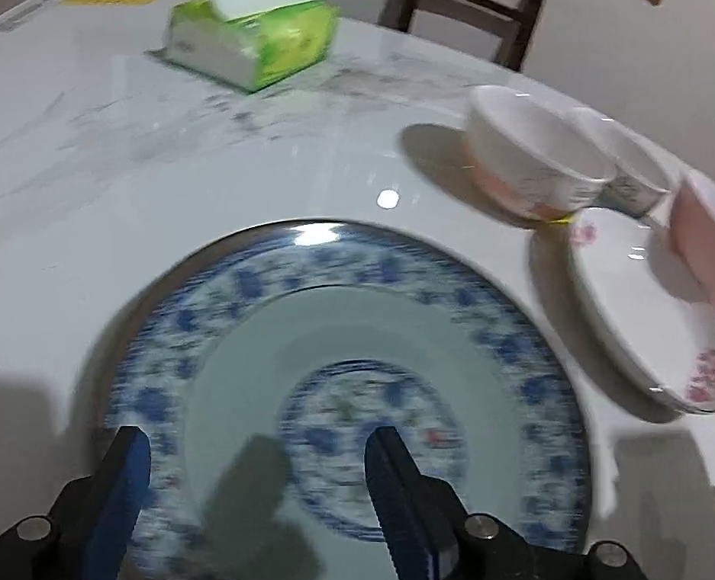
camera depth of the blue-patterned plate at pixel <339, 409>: 0.175 m
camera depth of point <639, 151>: 0.391 m
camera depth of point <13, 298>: 0.174 m
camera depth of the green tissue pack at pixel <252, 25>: 0.318 m
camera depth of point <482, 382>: 0.200 m
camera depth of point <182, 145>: 0.278 m
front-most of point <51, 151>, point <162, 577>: point <162, 577>
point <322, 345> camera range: 0.190 m
